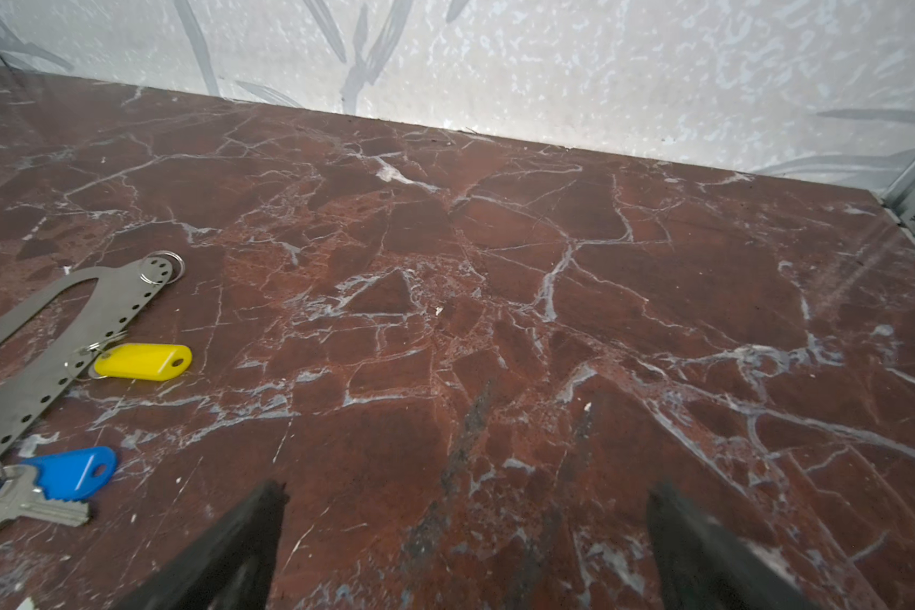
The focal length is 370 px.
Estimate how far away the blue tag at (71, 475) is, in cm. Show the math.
True size ≈ 2.3 cm
Edges: (68, 452), (75, 500)
Apparent size = √((75 − 68)² + (500 − 452)²) = 49 px
Distance from the camera = focal length × true size / apparent size = 370 × 2.3 / 49 = 17.4 cm
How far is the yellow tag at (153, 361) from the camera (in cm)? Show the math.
True size ≈ 5.1 cm
Edges: (96, 360), (190, 363)
Apparent size = √((190 − 96)² + (363 − 360)²) = 94 px
Distance from the camera = focal length × true size / apparent size = 370 × 5.1 / 94 = 20.1 cm
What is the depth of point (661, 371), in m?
0.21
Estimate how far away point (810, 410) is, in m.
0.20
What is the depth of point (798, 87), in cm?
33.5
